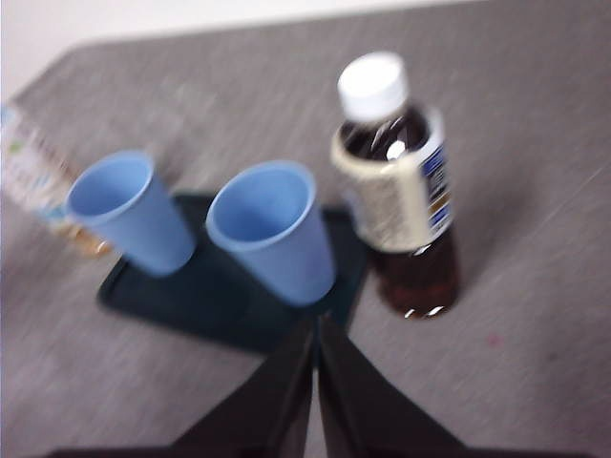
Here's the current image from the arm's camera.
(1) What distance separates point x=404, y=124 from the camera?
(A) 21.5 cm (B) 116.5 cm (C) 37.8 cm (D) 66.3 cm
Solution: (A) 21.5 cm
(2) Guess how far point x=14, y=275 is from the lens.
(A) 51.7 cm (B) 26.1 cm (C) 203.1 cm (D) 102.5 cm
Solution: (A) 51.7 cm
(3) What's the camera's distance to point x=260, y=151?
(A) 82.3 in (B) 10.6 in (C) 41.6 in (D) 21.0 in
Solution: (D) 21.0 in
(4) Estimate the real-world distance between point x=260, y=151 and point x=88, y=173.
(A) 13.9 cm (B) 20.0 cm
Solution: (B) 20.0 cm
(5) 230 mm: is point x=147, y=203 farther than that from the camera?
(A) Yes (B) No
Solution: (A) Yes
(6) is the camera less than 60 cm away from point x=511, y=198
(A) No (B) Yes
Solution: (B) Yes
